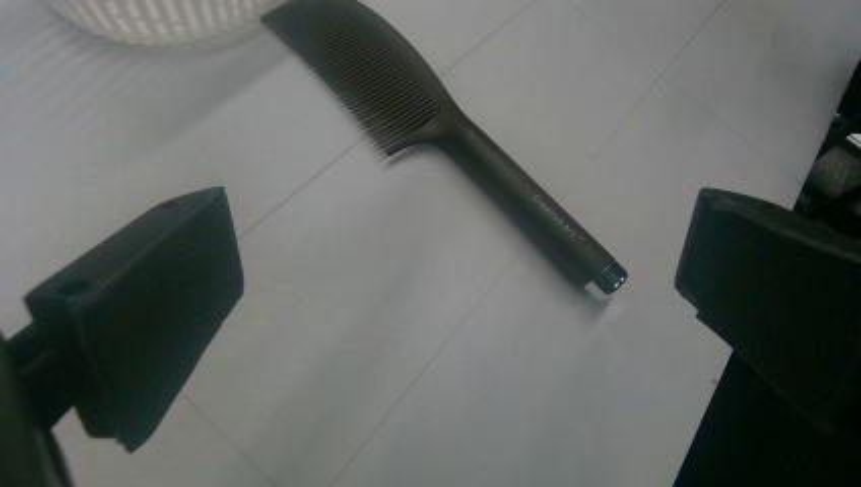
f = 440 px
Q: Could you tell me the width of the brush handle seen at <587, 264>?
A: 0.7 inches.
